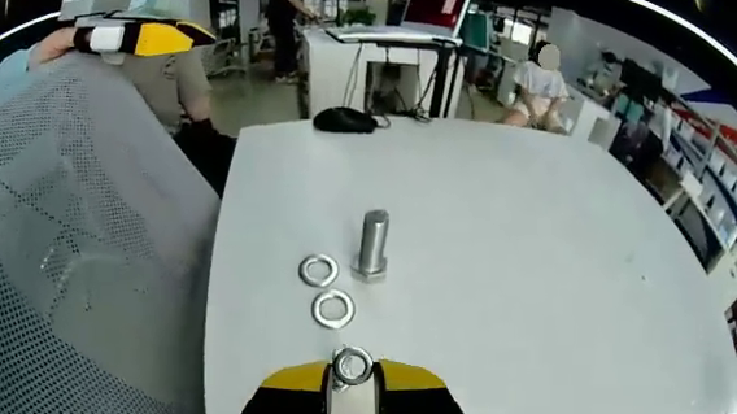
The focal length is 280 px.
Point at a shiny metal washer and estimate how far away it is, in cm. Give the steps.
Pixel: (319, 258)
Opposite edges: (299, 271), (338, 271)
Size in pixels = 338 − 299 = 39 px
Actual size ≈ 3.5 cm
Depth = focal length × actual size ÷ size in pixels = 280 × 3.5 ÷ 39 = 25.1 cm
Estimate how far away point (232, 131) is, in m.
2.23
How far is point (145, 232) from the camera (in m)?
0.21
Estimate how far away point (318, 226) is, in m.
0.29
